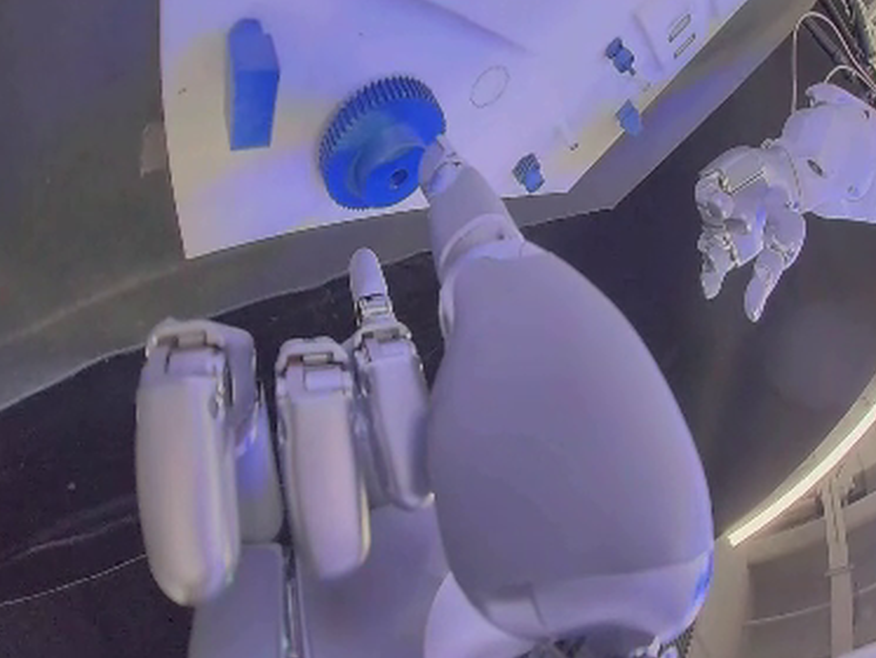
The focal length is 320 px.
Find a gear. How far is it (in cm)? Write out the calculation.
Position in the image: (383, 139)
Opposite edges: (346, 208), (408, 78)
Size in pixels = √((408 − 346)² + (208 − 78)²) = 144 px
Physical size ≈ 5.7 cm
Distance = focal length × physical size / size in pixels = 320 × 5.7 / 144 = 12.7 cm
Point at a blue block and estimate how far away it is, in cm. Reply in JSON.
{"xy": [252, 83], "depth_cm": 6.2}
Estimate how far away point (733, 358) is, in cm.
84.2
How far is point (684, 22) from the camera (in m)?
0.175
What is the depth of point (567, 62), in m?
0.170
